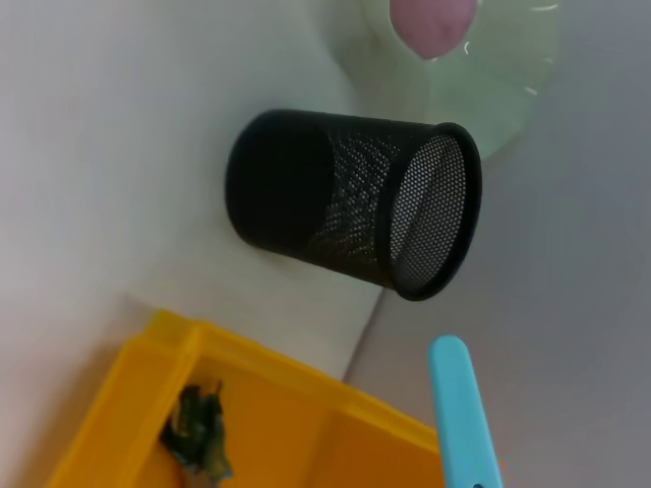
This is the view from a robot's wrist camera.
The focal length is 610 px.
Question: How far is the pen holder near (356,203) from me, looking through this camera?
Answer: 10.5 inches.

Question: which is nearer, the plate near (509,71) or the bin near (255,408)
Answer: The bin.

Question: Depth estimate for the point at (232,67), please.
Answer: 11.9 inches.

